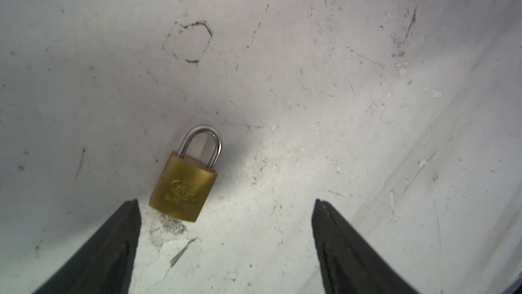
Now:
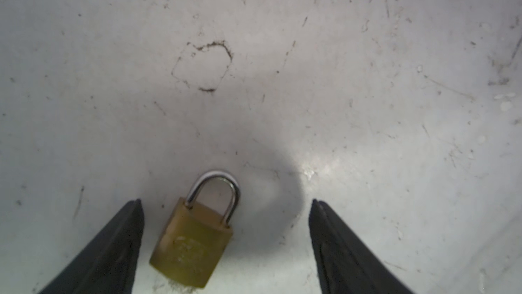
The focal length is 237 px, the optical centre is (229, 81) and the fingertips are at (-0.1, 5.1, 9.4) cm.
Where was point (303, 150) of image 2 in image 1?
[268, 108]
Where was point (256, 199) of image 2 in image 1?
[233, 149]
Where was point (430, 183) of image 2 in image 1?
[357, 129]
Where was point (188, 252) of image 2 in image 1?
[182, 192]
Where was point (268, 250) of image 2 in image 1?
[244, 190]
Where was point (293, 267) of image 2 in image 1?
[263, 201]
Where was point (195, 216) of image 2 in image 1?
[186, 163]
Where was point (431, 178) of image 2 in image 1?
[358, 126]
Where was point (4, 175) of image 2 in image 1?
[5, 142]
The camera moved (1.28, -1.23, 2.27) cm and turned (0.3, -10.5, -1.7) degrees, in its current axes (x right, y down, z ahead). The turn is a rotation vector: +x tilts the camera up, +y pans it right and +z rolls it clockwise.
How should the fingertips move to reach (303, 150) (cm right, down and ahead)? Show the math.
In image 1: (268, 108)
Lens distortion: small
Without the rotation = (268, 108) rotated by (-0.3, 10.5, 1.7) degrees = (314, 112)
Disparity in y = 112 − 150 = -38 px
Pixels from centre = 112 − 81 = 31 px
Depth = (focal length × move down − pixels from centre × move ahead) ÷ disparity = (237 × (-1.23) − 31 × 2.27) ÷ (-38) = (-291.51 − 70.37) ÷ (-38) = -361.88 ÷ (-38) = 9.5 cm
Right of the camera ≈ 3.0 cm
Down from the camera ≈ 2.6 cm
From the fingertips = (right, down, depth) − fingertips = (3.0, 2.6, 9.5) − (-0.1, 5.1, 9.4) = (3.1, -2.5, 0.1) cm
Between the fingers? no
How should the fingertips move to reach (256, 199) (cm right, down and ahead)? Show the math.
In image 1: (233, 149)
Lens distortion: small
Without the rotation = (233, 149) rotated by (-0.3, 10.5, 1.7) degrees = (275, 152)
Disparity in y = 152 − 199 = -47 px
Pixels from centre = 152 − 81 = 71 px
Depth = (focal length × move down − pixels from centre × move ahead) ÷ disparity = (237 × (-1.23) − 71 × 2.27) ÷ (-47) = (-291.51 − 161.17) ÷ (-47) = -452.68 ÷ (-47) = 9.6 cm
Right of the camera ≈ 1.1 cm
Down from the camera ≈ 4.5 cm
From the fingertips = (right, down, depth) − fingertips = (1.1, 4.5, 9.6) − (-0.1, 5.1, 9.4) = (1.2, -0.6, 0.2) cm
Between the fingers? yes
